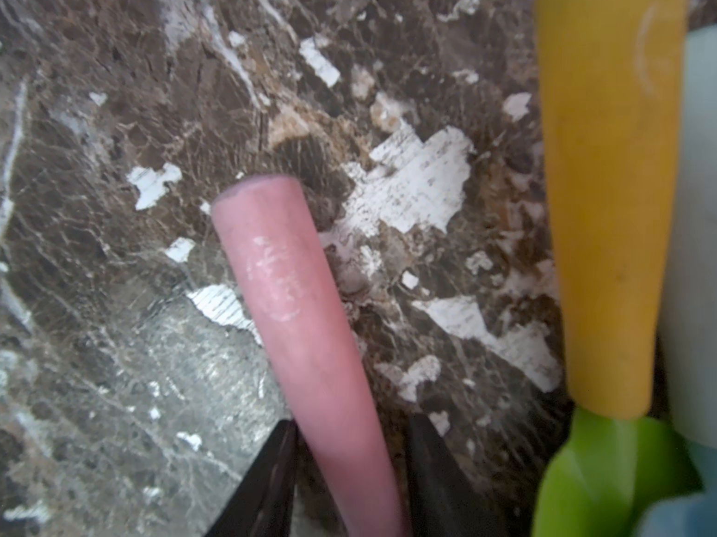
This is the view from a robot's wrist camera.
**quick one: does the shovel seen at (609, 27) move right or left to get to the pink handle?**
left

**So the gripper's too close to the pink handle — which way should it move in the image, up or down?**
down

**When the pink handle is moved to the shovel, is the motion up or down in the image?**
up

